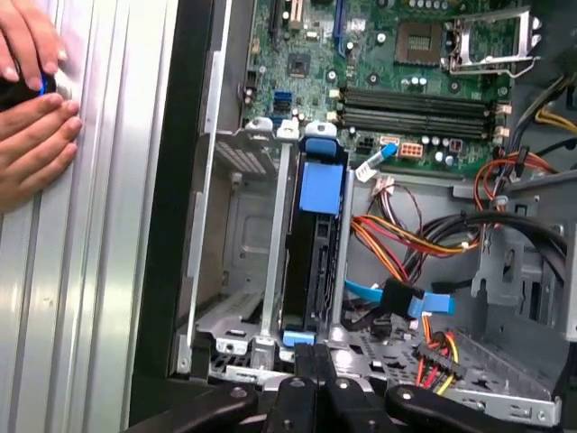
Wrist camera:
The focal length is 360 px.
(1) which is deeper pixel (37, 305) or pixel (289, 151)
Solution: pixel (37, 305)
(2) which is deeper pixel (574, 192) or pixel (487, 93)
Solution: pixel (487, 93)
(3) which is deeper pixel (417, 151) or pixel (88, 69)
Solution: pixel (88, 69)
(4) Give me the direct distance from pixel (88, 69) to pixel (37, 305). No need to be exact. Spell it out.
Solution: twenty-five centimetres
(5) Compute the depth of pixel (139, 109) in camera coordinates. No need to be exact. Spell it out.
Solution: thirty-seven centimetres
(6) Taking depth into account, what's the distance between pixel (574, 192) and pixel (417, 151)? No need to be exact. Spell it out.
Solution: twelve centimetres
(7) What is the Euclidean distance between pixel (289, 151) and pixel (487, 93)? No need to be exact. Spell it out.
Solution: twenty-four centimetres
